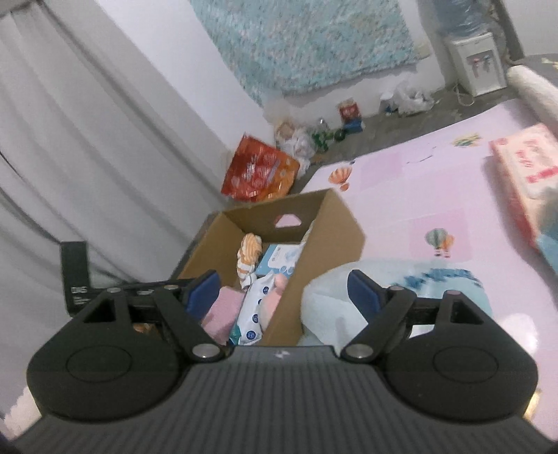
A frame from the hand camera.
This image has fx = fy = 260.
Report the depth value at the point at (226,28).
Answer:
The depth of the point at (226,28) is 127.8 cm.
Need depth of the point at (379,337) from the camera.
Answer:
From the lens, the point at (379,337) is about 6.4 cm away.
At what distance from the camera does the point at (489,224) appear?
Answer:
Measured from the camera, the point at (489,224) is 30.6 cm away.
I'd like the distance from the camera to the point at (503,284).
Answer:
From the look of it, the point at (503,284) is 24.1 cm from the camera.
